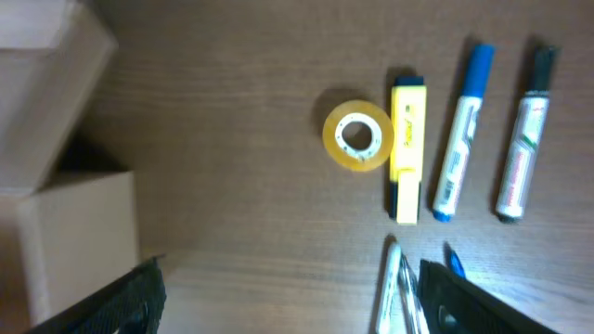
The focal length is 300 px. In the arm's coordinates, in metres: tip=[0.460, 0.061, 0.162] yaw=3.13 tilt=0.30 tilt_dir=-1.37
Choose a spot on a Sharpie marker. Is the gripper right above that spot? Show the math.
Sharpie marker: at (481, 58)
Going straight down, the gripper lands at: (308, 180)
Gap right in the picture ≈ 0.130 m
Gap up in the picture ≈ 0.099 m
Picture right, in the arm's axes = (cos(yaw), sin(yaw)) = (cos(3.13), sin(3.13)) = (-1.000, 0.012)
Picture up, in the arm's axes = (-sin(yaw), cos(yaw)) = (-0.012, -1.000)
Move = gap right × picture right + gap up × picture up = 0.130 × (-1.000, 0.012) + 0.099 × (-0.012, -1.000) = (-0.131, -0.097) m
Goal = tip + move = (0.460, 0.061) + (-0.131, -0.097) = (0.329, -0.036) m
Distance to move = √((-0.131)² + (-0.097)²) = 0.163 m
Lined up (within 0.02 m)? 0.163 ≥ 0.02, so no
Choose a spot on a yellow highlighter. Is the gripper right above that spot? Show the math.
Yellow highlighter: at (409, 89)
Going straight down, the gripper lands at: (308, 180)
Gap right in the picture ≈ 0.078 m
Gap up in the picture ≈ 0.076 m
Picture right, in the arm's axes = (cos(yaw), sin(yaw)) = (cos(3.13), sin(3.13)) = (-1.000, 0.012)
Picture up, in the arm's axes = (-sin(yaw), cos(yaw)) = (-0.012, -1.000)
Move = gap right × picture right + gap up × picture up = 0.078 × (-1.000, 0.012) + 0.076 × (-0.012, -1.000) = (-0.079, -0.075) m
Goal = tip + move = (0.460, 0.061) + (-0.079, -0.075) = (0.381, -0.014) m
Distance to move = √((-0.079)² + (-0.075)²) = 0.109 m
Lined up (within 0.02 m)? 0.109 ≥ 0.02, so no
